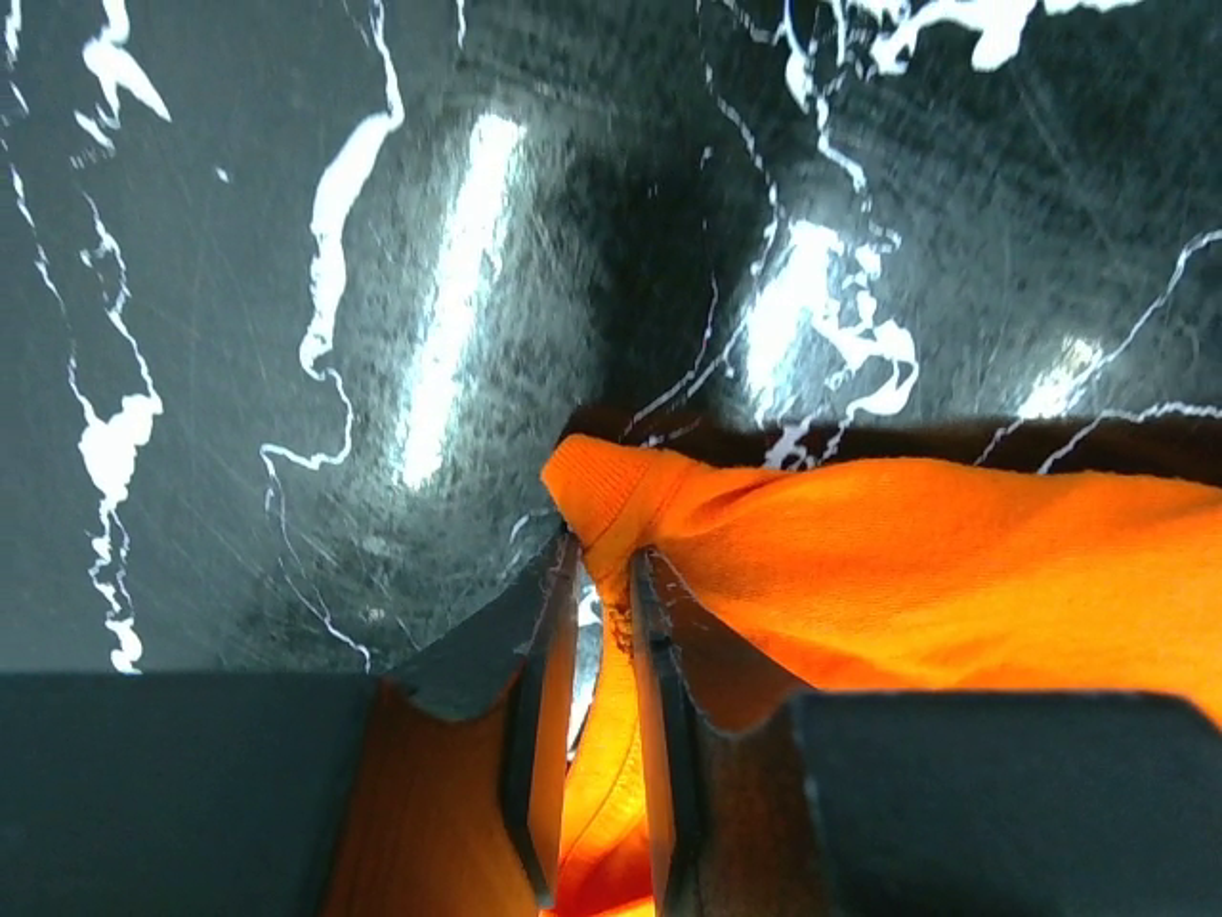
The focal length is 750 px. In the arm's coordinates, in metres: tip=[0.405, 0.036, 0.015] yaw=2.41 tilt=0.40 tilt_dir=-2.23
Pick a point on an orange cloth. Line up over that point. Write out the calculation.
Orange cloth: at (888, 574)
Spot straight below the gripper: (604, 559)
Offset right in the picture ~ 0.057 m
Offset up in the picture ~ 0.000 m
Picture right, in the arm's axes = (cos(yaw), sin(yaw)) = (cos(2.41), sin(2.41)) = (-0.744, 0.668)
Picture up, in the arm's axes = (-sin(yaw), cos(yaw)) = (-0.668, -0.744)
Move = offset right * picture right + offset up * picture up = 0.057 * (-0.744, 0.668) + 0.000 * (-0.668, -0.744) = (-0.042, 0.038) m
Target = tip + move = (0.405, 0.036) + (-0.042, 0.038) = (0.363, 0.074) m
Distance to move = sqrt((-0.042)**2 + 0.038**2) = 0.057 m
Lined up before moving (within 0.02 m)? 0.057 >= 0.02, so no
